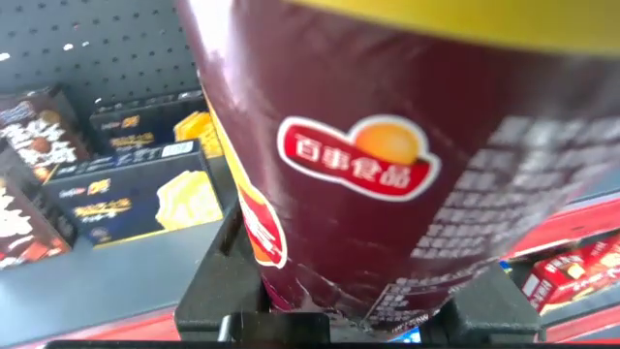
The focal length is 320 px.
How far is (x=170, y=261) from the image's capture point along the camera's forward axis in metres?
0.359

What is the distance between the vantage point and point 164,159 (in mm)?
330

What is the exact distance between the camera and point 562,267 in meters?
0.623

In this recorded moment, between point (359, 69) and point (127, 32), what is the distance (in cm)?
47.6

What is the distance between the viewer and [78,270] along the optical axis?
35.8 centimetres

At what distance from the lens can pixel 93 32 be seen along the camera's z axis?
0.393m

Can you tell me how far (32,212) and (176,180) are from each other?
0.154 metres

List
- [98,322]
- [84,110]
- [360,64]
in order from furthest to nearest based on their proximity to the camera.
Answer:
[84,110] → [98,322] → [360,64]

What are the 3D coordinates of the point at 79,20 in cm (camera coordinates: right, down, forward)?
(-27.9, -19.5, 38.2)

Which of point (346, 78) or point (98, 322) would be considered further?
point (98, 322)

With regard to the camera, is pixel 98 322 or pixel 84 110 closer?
pixel 98 322

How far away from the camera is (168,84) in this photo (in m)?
0.458

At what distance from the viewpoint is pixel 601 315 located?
0.660m

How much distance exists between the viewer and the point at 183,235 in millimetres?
386

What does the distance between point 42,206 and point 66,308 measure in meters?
0.113

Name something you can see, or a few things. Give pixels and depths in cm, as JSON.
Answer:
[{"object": "navy boxes", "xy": [136, 198], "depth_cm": 34.8}, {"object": "can", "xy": [388, 166], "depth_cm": 3.9}]

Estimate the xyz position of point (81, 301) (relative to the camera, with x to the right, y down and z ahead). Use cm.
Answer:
(-23.7, 12.7, 32.8)

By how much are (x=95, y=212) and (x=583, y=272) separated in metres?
0.832
